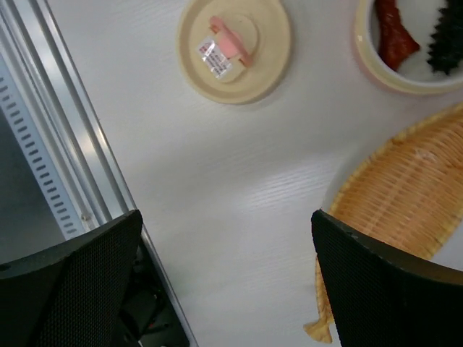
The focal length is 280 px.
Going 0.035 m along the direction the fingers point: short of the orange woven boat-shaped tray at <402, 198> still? Yes
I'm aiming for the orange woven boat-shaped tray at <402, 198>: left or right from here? Right
